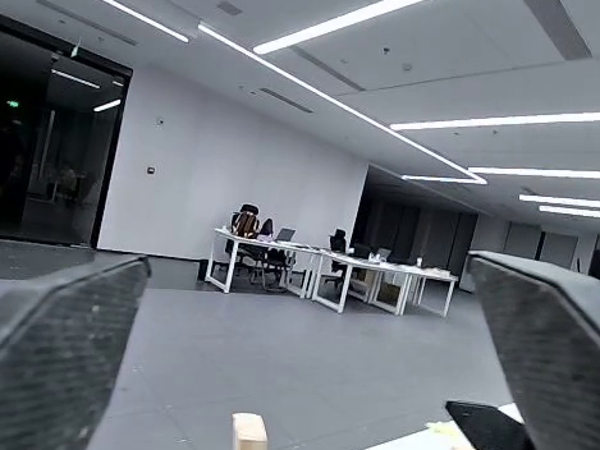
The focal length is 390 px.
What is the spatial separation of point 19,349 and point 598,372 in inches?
3.22

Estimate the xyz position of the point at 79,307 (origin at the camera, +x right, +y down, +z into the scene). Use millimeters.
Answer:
(-37, 14, 69)

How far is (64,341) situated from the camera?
63 mm

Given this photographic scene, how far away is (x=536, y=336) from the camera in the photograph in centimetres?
6.7

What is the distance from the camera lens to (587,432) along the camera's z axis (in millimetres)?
55

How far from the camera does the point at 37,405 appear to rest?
55mm

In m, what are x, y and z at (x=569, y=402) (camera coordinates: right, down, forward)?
(0.045, 0.029, 0.059)

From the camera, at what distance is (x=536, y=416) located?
0.215 ft

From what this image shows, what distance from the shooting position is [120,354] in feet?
0.266

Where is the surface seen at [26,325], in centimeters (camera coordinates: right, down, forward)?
(-3.6, 1.4, 5.4)

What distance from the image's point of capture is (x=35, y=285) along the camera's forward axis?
6.4 cm

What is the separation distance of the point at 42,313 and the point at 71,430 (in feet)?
0.066

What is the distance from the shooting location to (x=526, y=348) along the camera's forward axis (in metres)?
0.069

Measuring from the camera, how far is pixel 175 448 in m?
1.534
